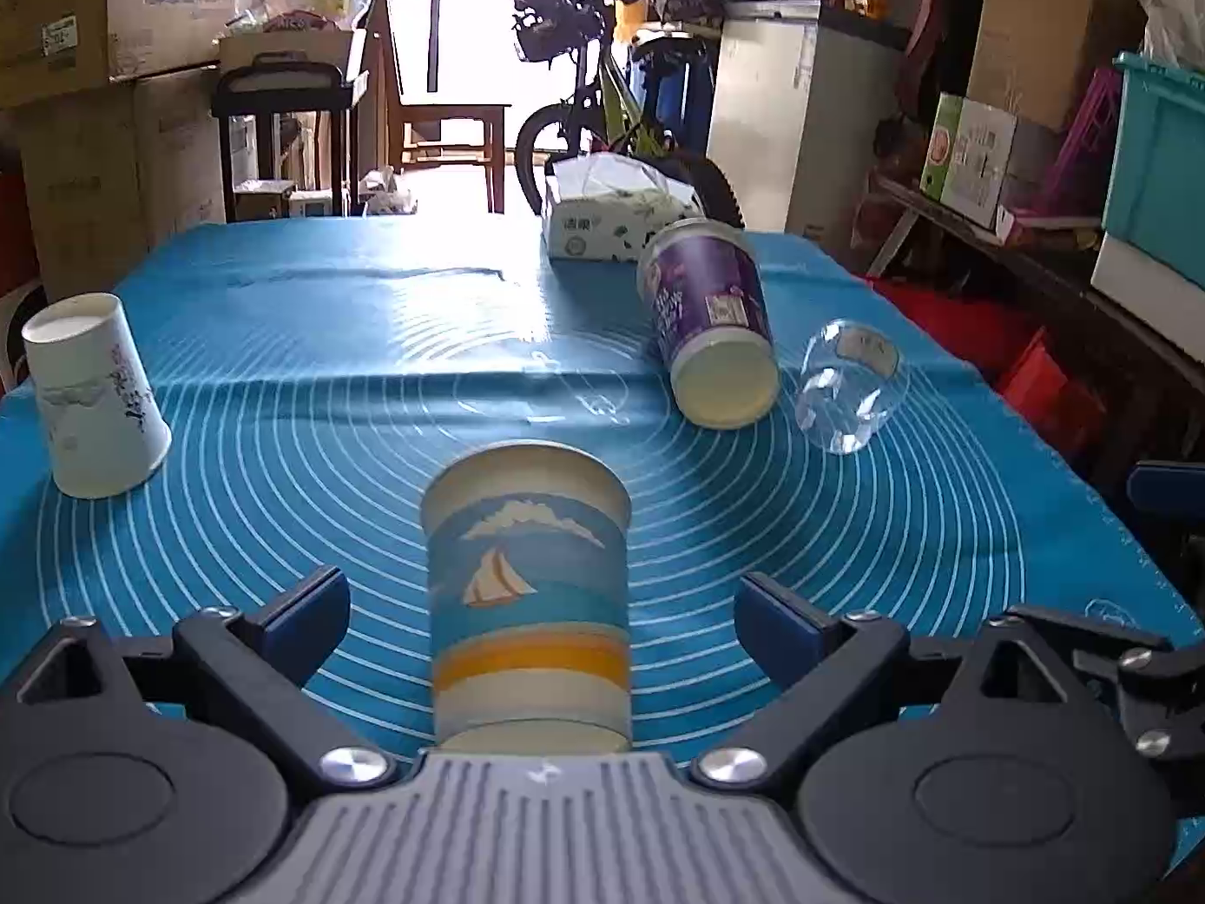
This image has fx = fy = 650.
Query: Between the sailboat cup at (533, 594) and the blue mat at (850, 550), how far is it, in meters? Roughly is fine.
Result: 0.18
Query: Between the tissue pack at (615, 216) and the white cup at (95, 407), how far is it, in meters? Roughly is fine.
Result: 0.41
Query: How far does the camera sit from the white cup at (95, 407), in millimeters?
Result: 234
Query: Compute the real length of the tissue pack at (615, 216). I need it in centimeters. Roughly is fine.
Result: 14
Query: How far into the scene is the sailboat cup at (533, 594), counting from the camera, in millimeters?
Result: 153
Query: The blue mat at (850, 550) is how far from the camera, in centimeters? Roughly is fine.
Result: 26
